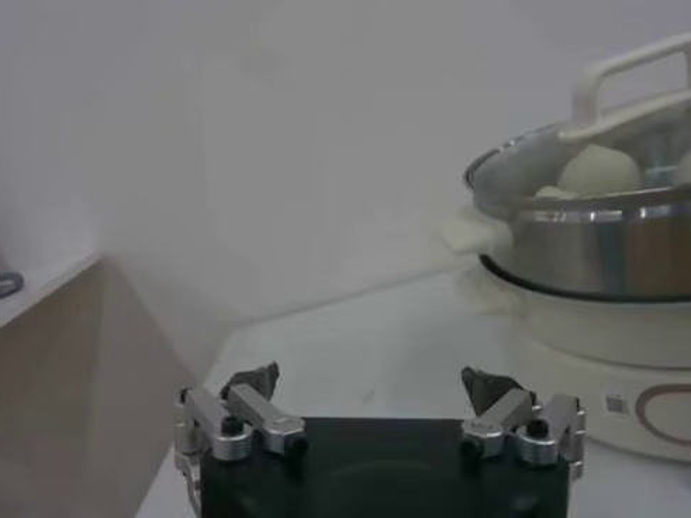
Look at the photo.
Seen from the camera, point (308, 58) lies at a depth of 0.676 meters.
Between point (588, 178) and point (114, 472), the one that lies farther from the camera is point (114, 472).
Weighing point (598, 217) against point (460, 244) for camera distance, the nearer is point (598, 217).
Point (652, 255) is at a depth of 0.272 meters.
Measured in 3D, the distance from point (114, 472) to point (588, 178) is 1.044 meters.
